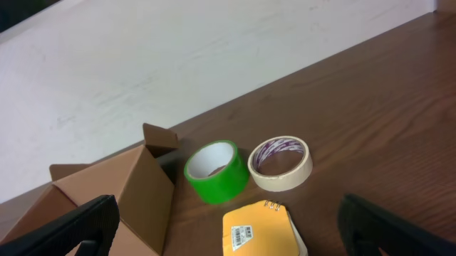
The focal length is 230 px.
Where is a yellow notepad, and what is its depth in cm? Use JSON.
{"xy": [260, 230], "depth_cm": 25.4}
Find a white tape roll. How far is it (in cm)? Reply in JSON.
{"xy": [281, 163], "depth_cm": 35.3}
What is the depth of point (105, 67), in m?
0.549
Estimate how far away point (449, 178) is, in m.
0.234
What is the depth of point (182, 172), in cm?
44.0
